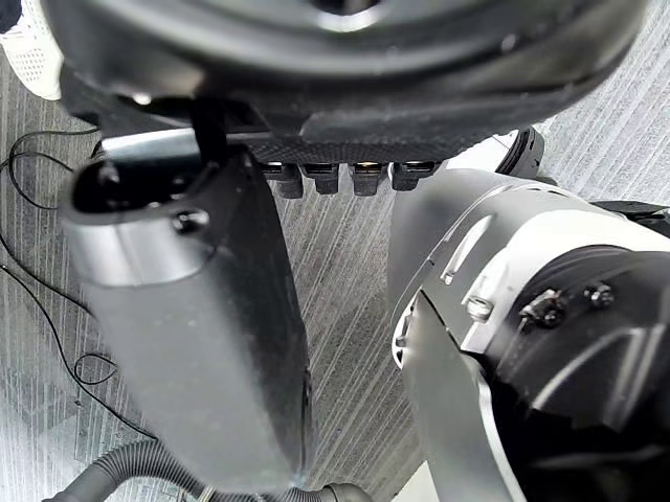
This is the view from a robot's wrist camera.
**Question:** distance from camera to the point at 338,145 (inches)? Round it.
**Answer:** It's roughly 3 inches from the lens.

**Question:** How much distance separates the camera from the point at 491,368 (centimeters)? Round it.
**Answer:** Estimated at 15 centimeters.

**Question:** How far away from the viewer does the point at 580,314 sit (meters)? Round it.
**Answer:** The camera is 0.14 meters from the point at 580,314.

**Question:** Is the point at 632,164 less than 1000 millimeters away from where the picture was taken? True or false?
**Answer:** true

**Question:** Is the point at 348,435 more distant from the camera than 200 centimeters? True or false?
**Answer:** false

